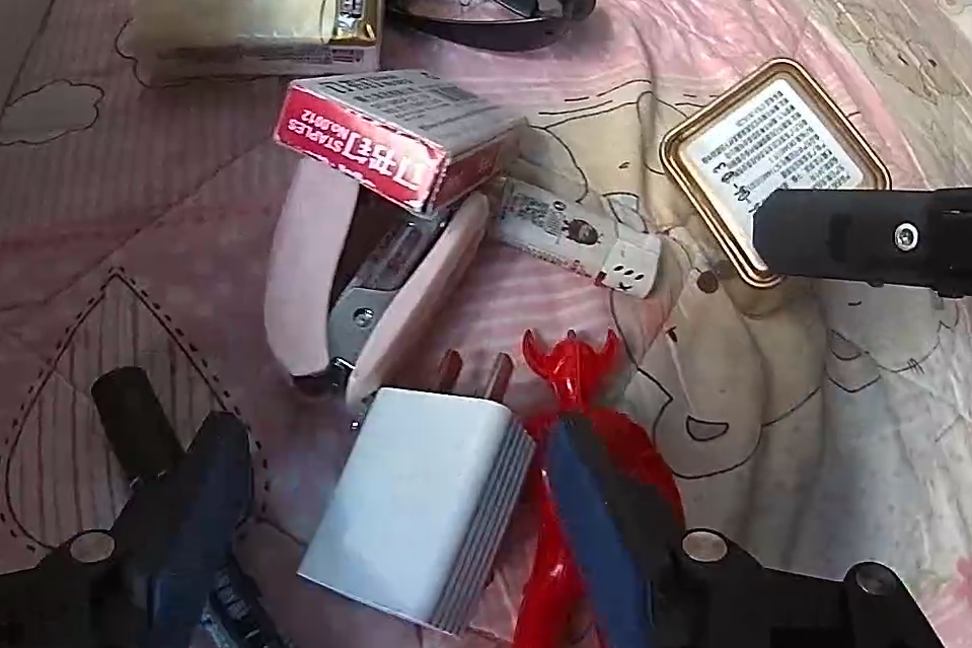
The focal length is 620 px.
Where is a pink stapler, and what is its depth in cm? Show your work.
Pixel: (360, 273)
Opposite edges: (272, 249), (437, 308)
Span in the image = √((437 − 272)² + (308 − 249)²) = 175 px
Actual span ≈ 3.7 cm
Depth = focal length × actual span / span in the image = 620 × 3.7 / 175 = 13.1 cm
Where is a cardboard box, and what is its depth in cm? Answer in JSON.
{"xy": [410, 135], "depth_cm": 11.7}
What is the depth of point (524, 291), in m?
0.16
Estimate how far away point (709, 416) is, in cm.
14.3
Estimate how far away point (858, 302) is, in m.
0.17
